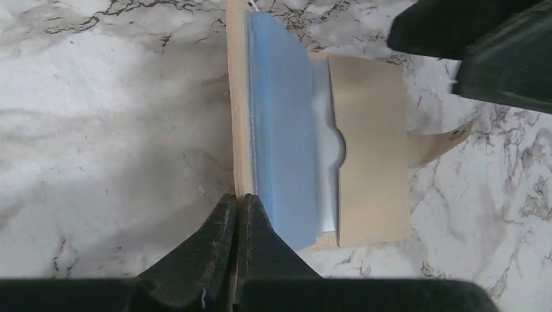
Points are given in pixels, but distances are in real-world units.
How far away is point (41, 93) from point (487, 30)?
0.574ft

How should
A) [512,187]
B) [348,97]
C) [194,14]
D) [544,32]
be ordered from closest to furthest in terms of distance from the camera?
[544,32], [194,14], [348,97], [512,187]

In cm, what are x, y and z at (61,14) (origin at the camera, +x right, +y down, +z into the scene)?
(-8.2, -5.4, 16.0)

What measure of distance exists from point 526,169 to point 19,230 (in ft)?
1.324

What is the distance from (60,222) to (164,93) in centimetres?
6.6

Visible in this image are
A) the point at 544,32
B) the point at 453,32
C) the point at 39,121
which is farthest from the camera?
the point at 453,32

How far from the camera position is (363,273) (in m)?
0.249

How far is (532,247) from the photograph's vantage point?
1.276 ft

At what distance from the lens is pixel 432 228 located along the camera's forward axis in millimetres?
296

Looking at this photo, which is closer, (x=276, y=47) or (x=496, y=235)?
(x=276, y=47)

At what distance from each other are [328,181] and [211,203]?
0.211ft

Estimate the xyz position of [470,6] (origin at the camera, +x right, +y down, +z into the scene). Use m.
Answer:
(0.077, -0.059, 0.171)

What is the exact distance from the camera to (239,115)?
155 mm

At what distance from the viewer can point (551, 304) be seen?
39.8 cm

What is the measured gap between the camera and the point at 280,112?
0.177 metres

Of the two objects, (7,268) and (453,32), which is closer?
(7,268)

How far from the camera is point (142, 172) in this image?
6.85 inches

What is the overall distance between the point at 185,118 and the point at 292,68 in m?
0.052

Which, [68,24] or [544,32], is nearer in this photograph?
[544,32]

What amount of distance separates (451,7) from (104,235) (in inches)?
6.30

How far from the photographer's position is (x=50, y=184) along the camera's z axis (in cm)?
15.2

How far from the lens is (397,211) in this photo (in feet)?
0.820

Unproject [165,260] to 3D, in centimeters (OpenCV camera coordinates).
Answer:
(-2.3, 2.1, 8.8)
